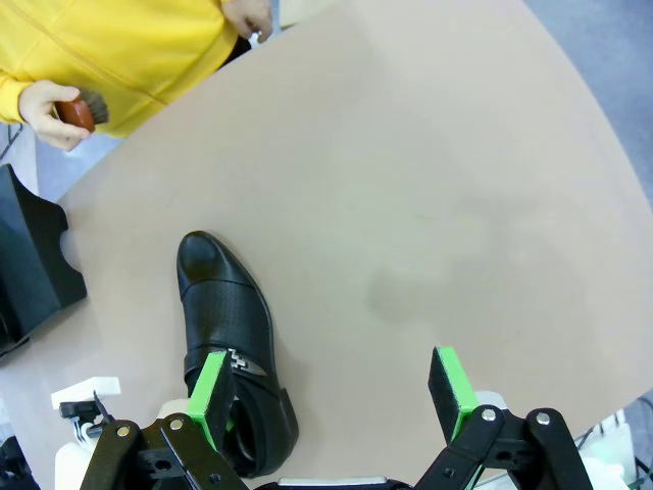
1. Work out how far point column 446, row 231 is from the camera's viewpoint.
about 36.4 cm
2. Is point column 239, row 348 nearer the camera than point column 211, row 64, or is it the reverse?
point column 239, row 348
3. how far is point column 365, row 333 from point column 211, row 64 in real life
about 52.9 cm
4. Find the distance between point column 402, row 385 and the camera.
about 36.7 cm
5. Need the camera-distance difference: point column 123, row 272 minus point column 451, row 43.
about 9.6 cm
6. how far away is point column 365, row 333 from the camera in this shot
about 37.9 cm
